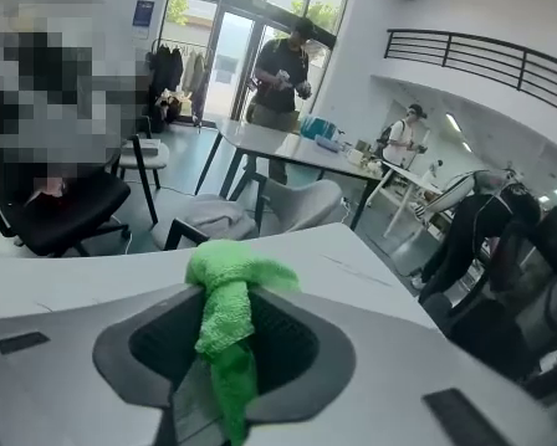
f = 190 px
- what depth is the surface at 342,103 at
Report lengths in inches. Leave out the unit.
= 148.4
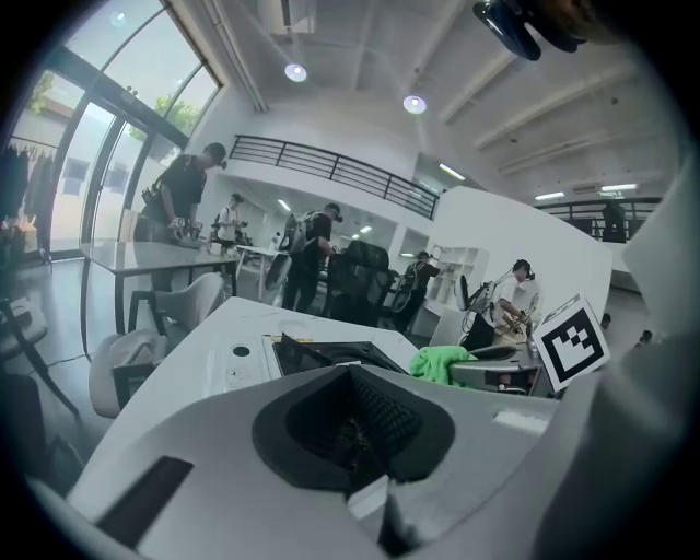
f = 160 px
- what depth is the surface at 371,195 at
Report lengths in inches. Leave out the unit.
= 153.8
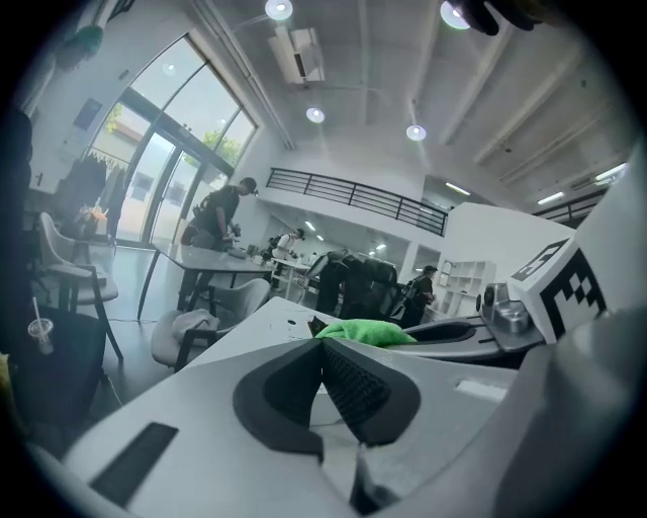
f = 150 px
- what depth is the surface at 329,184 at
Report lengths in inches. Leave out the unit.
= 177.8
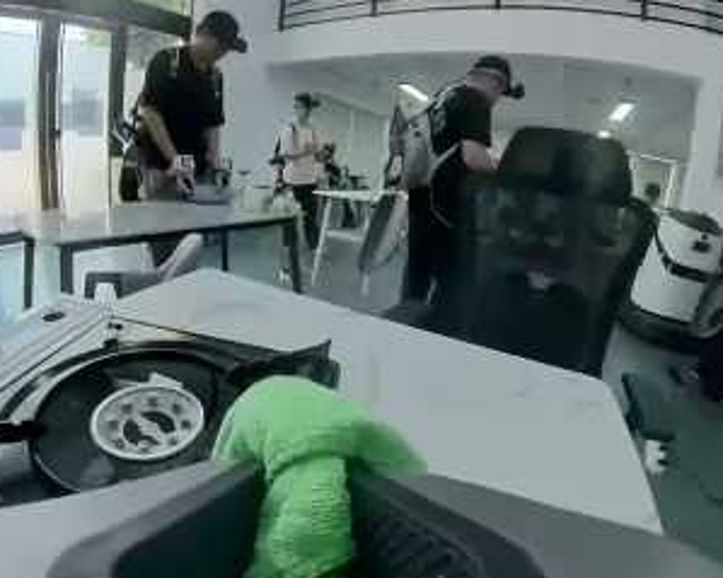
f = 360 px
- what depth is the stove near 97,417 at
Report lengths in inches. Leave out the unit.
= 6.8
